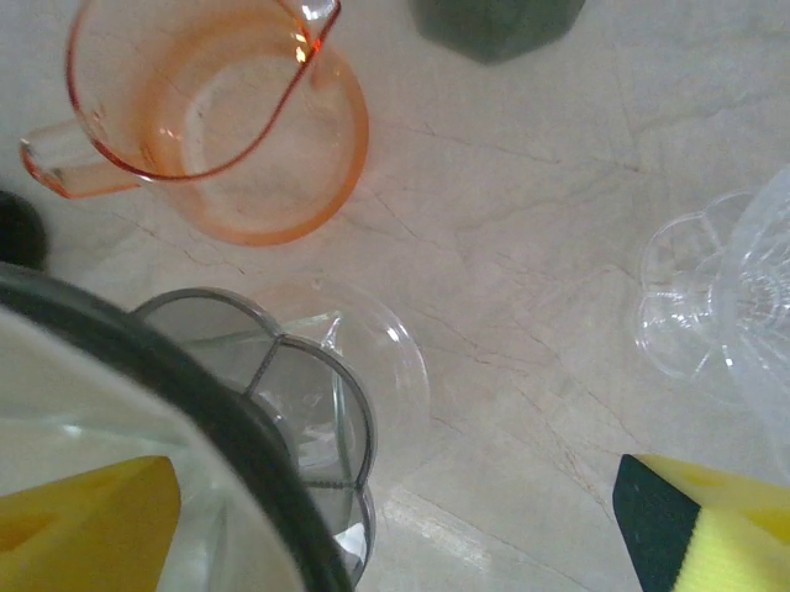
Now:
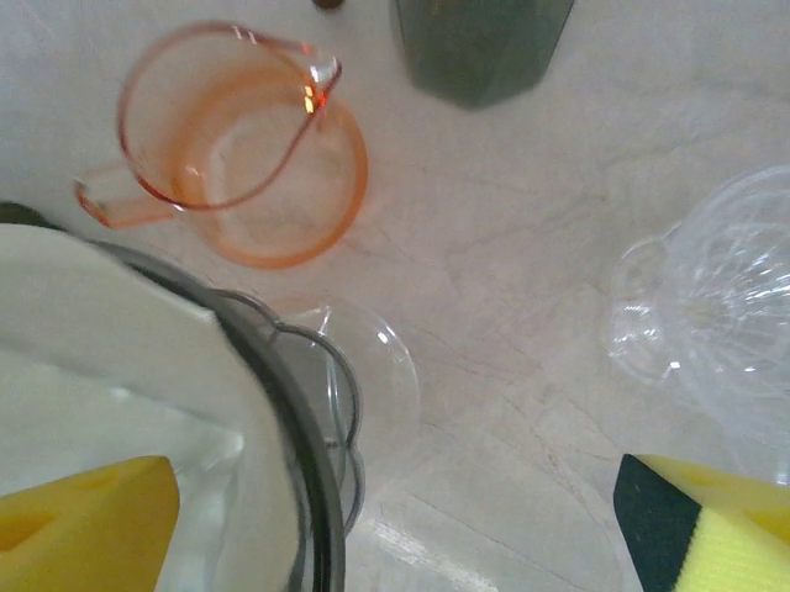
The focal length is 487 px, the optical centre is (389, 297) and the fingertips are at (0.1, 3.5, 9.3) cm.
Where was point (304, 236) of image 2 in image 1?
[297, 208]
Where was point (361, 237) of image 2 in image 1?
[361, 210]
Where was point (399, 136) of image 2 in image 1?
[404, 93]
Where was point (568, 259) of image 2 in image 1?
[593, 238]
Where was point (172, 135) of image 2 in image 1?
[139, 88]
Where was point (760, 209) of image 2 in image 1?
out of view
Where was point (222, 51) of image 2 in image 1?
out of view
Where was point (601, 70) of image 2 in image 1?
[640, 19]
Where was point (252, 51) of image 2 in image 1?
out of view
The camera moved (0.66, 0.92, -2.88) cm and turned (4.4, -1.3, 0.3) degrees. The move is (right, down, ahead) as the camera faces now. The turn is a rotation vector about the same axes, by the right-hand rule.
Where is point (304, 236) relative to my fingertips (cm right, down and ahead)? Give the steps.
In image 1: (297, 208)
Lens distortion: small
Without the rotation = (297, 208) rotated by (-4.4, 1.3, -0.3) degrees = (309, 247)
Parallax in y = 247 - 236 = 11 px
Pixels from centre = 247 - 297 = -50 px
Depth = (focal length · move down - pixels from centre · move ahead) / parallax = (487 · 0.92 - (-50) · (-2.88)) / 11 = (448.04 - 144) / 11 = 304.04 / 11 = 27.6 cm
Right of the camera = (x - centre x) · depth / focal length = (304 - 389) · 27.6 / 487 = -4.8 cm
Down from the camera = (y - centre y) · depth / focal length = (236 - 297) · 27.6 / 487 = -3.5 cm
From the fingertips = (right, down, depth) - fingertips = (-4.8, -3.5, 27.6) - (0.1, 3.5, 9.3) = (-4.9, -7.0, 18.3) cm
Would the fingertips close on that exact spot? no
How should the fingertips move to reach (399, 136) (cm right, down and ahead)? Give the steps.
In image 1: (404, 93)
Lens distortion: small
Without the rotation = (404, 93) rotated by (-4.4, 1.3, -0.3) degrees = (414, 135)
Parallax in x = 414 - 399 = 15 px
Pixels from centre = 414 - 389 = 25 px
Depth = (focal length · move right - pixels from centre · move ahead) / parallax = (487 · 0.66 - 25 · (-2.88)) / 15 = (321.42 - (-72)) / 15 = 393.42 / 15 = 26.2 cm
Right of the camera = (x - centre x) · depth / focal length = (399 - 389) · 26.2 / 487 = 0.5 cm
Down from the camera = (y - centre y) · depth / focal length = (136 - 297) · 26.2 / 487 = -8.7 cm
From the fingertips = (right, down, depth) - fingertips = (0.5, -8.7, 26.2) - (0.1, 3.5, 9.3) = (0.4, -12.2, 16.9) cm
Would the fingertips close on that exact spot? no
